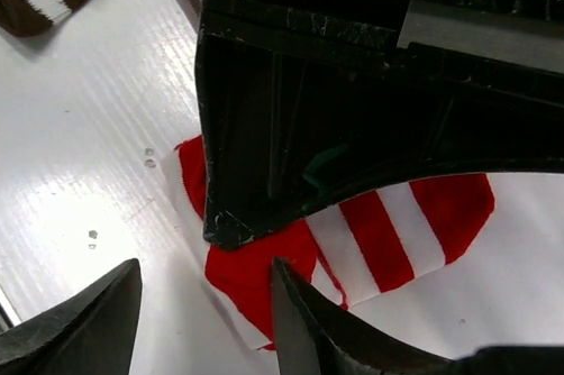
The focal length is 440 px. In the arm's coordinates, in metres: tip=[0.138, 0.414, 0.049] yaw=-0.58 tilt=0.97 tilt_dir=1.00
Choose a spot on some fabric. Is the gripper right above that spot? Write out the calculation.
Fabric: pixel (363, 247)
Where the gripper would land: (205, 271)
Offset right in the image ≈ 0.062 m
Offset up in the image ≈ 0.009 m
Image right, in the arm's axes = (cos(yaw), sin(yaw)) = (cos(-0.58), sin(-0.58)) = (0.836, -0.548)
Image up, in the arm's axes = (-sin(yaw), cos(yaw)) = (0.548, 0.836)
Move = offset right × image right + offset up × image up = 0.062 × (0.836, -0.548) + 0.009 × (0.548, 0.836) = (0.057, -0.026) m
Target = tip + move = (0.138, 0.414) + (0.057, -0.026) = (0.195, 0.388) m
Distance to move = √(0.057² + (-0.026)²) = 0.063 m
Lined up (within 0.02 m)? 0.063 ≥ 0.02, so no
